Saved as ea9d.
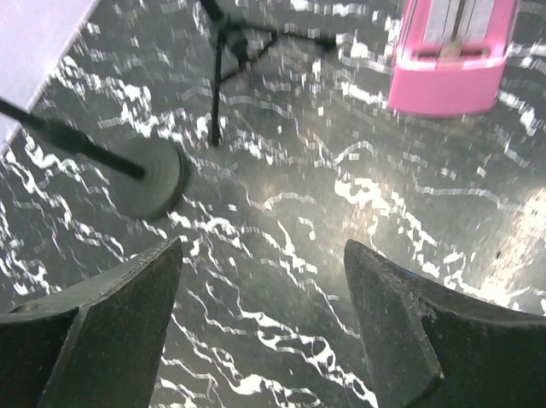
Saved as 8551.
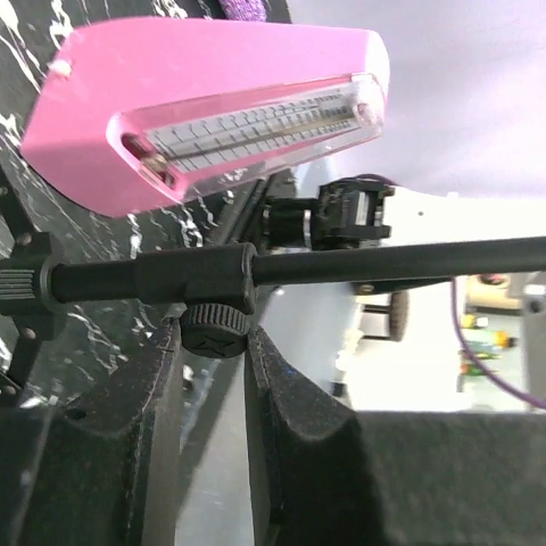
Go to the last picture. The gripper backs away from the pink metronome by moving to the right.
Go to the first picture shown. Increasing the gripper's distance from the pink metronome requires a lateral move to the left.
